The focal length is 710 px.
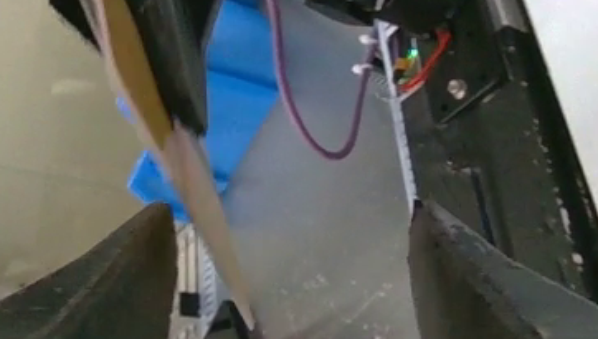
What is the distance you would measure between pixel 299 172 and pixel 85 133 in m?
1.14

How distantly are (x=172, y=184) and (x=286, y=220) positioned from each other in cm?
58.0

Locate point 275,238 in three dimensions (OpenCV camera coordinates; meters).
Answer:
(-0.024, 0.069, 0.723)

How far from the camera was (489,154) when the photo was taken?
19.22 inches

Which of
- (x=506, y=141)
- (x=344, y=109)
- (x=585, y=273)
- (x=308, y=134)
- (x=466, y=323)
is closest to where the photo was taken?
(x=466, y=323)

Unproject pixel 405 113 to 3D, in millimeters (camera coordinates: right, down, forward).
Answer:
(86, -46, 575)

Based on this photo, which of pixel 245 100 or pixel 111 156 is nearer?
pixel 245 100

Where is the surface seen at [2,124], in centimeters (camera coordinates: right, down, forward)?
(-68.6, -10.4, 163.2)

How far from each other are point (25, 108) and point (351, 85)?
3.869 feet

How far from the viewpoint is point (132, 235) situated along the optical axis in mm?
118

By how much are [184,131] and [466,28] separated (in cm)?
42.0

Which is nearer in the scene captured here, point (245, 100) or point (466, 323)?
point (466, 323)

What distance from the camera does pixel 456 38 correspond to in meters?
0.53

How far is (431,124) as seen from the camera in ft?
1.78

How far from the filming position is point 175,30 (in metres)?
0.14

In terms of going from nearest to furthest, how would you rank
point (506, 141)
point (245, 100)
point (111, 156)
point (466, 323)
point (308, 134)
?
point (466, 323) < point (506, 141) < point (308, 134) < point (245, 100) < point (111, 156)

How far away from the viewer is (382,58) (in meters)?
0.62

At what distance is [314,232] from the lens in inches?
26.08

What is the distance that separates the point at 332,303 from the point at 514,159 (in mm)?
221

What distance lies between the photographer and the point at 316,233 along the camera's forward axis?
0.66 metres

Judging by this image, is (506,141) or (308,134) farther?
(308,134)

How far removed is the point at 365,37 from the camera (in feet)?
2.11

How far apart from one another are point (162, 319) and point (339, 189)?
51.0 centimetres
